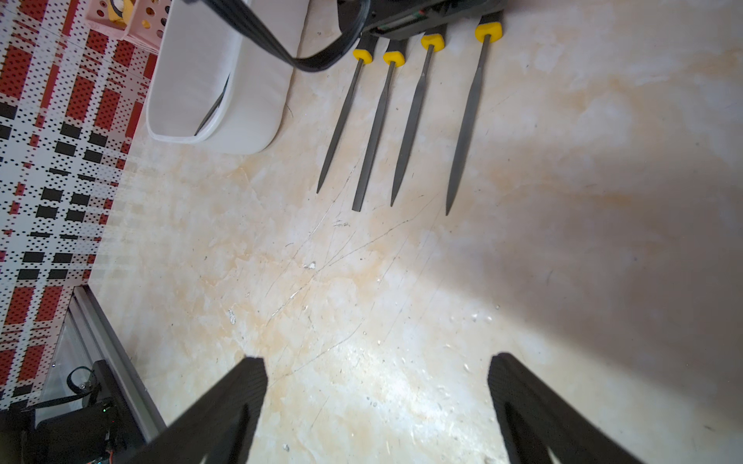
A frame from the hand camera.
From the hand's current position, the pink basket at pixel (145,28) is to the left.
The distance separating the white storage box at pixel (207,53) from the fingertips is 0.394 metres.
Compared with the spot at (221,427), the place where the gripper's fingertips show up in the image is higher.
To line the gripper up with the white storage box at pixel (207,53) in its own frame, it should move 0.208 metres left and 0.125 metres up.
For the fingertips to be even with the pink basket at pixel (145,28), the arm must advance 0.314 metres.
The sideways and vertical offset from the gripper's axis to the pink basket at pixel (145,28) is 0.278 metres left and 0.150 metres up.
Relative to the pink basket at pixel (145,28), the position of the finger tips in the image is lower.
